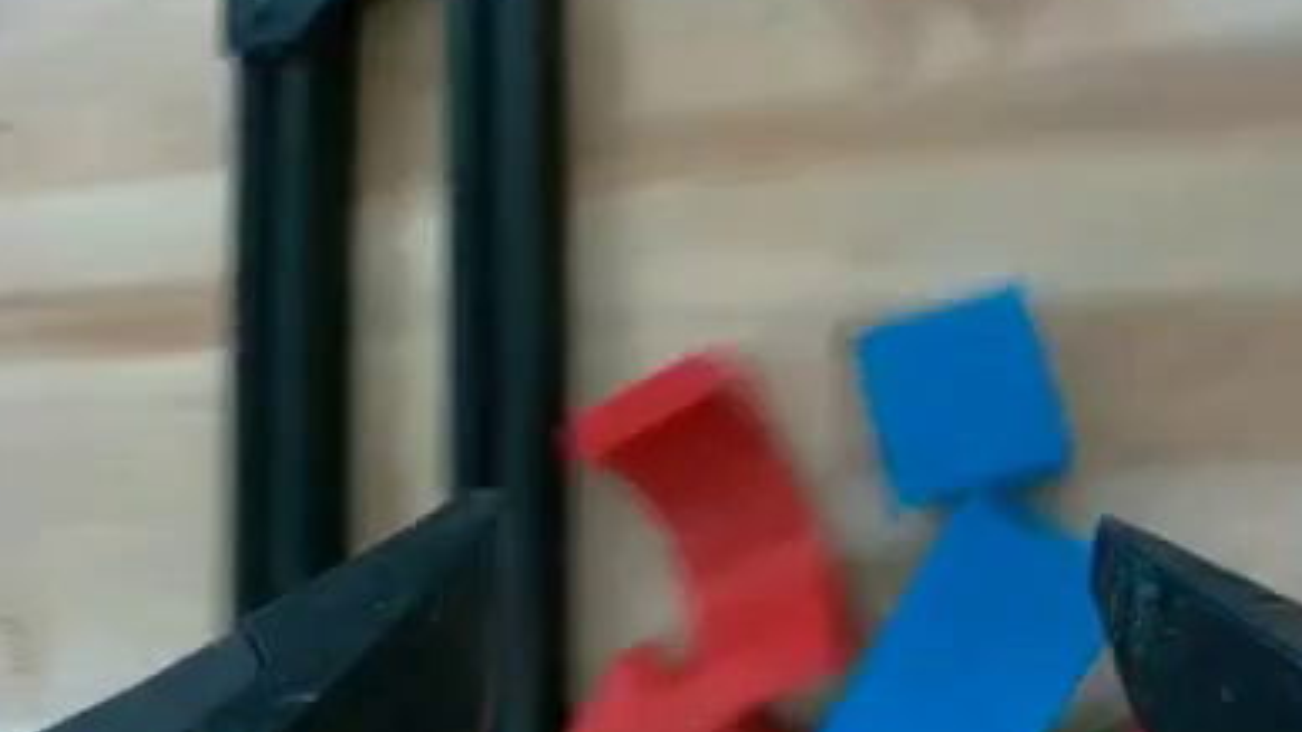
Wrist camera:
> If this photo were rotated 90 degrees clockwise, would the red block located at [703, 491] end up below or above the blue cube located at [961, 391]?
above
> Would it be a mistake to describe the red block located at [703, 491] as being to the right of the blue cube located at [961, 391] in this photo?
yes
